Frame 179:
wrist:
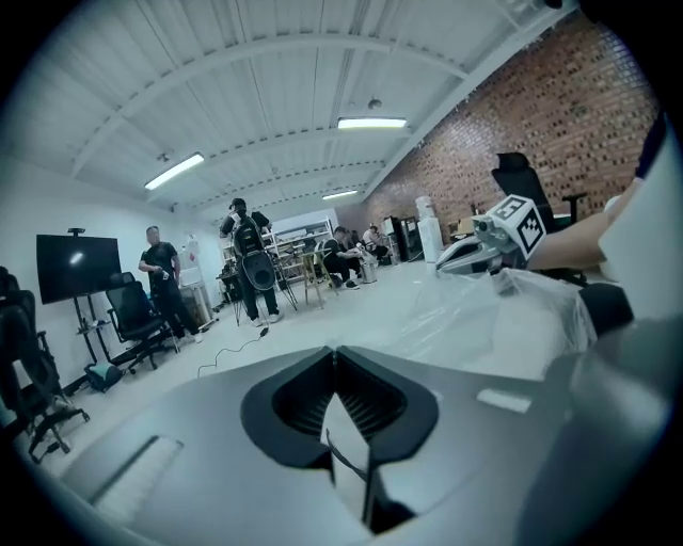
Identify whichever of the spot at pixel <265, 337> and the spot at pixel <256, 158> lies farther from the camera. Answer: That's the spot at pixel <256, 158>.
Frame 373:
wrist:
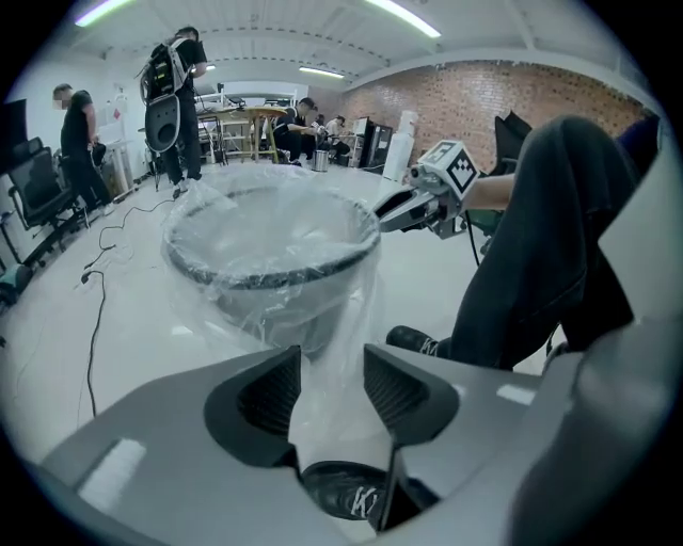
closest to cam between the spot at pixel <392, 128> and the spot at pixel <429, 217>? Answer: Pretty sure it's the spot at pixel <429, 217>.
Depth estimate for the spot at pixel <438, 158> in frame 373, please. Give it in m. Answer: 0.20 meters from the camera.
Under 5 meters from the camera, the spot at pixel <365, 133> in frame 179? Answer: Yes.
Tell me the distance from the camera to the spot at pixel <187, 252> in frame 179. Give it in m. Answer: Maybe 2.58 meters.
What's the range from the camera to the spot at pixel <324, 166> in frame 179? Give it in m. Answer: Roughly 3.78 meters from the viewpoint.
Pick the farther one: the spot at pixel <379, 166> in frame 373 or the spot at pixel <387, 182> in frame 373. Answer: The spot at pixel <379, 166> in frame 373 is further.
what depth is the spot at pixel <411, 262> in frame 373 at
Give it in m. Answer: 0.62 meters.
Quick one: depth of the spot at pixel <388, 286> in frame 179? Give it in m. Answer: It's roughly 2.20 meters from the lens.
